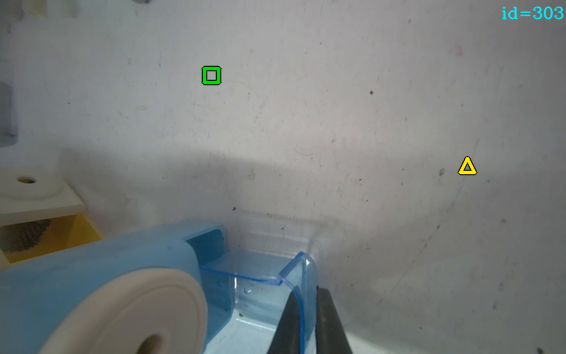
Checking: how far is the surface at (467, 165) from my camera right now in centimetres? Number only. 8.2
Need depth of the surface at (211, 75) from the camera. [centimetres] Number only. 11.7
